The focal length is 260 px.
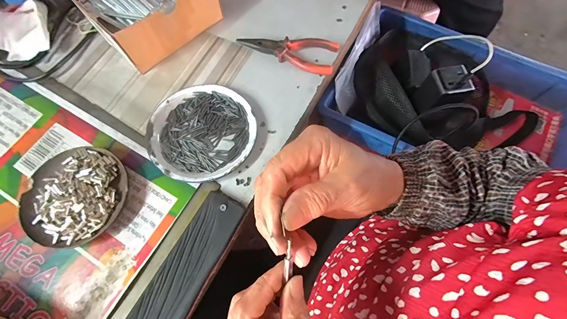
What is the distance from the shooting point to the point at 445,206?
24.5 cm

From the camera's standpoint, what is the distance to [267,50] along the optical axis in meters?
0.386

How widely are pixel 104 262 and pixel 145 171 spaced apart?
10.7 cm

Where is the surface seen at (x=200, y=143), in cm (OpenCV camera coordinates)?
(-10.5, -2.0, 33.6)

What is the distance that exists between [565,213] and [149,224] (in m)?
0.376

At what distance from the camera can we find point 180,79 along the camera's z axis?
1.241 feet

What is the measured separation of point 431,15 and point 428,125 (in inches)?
14.18

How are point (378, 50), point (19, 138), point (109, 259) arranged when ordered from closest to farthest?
point (109, 259) < point (19, 138) < point (378, 50)

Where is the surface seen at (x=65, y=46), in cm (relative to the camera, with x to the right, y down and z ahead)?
(-33.0, -17.0, 40.0)

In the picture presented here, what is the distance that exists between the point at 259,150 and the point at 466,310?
9.94 inches

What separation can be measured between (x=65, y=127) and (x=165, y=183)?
16.3 centimetres

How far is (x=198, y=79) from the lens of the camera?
0.374 meters

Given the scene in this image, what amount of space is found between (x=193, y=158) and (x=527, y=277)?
1.061 feet

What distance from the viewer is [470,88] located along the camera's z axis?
1.342 feet

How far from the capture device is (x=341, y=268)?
1.133 feet

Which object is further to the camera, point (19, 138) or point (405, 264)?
point (19, 138)

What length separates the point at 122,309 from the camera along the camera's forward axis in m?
0.274

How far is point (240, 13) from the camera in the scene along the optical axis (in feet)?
1.396

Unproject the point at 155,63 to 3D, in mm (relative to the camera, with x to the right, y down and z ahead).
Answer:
(-186, -139, 385)

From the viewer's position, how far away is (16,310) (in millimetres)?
273

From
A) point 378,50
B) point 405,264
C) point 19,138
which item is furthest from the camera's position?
point 378,50

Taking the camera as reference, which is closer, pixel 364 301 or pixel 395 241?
pixel 364 301
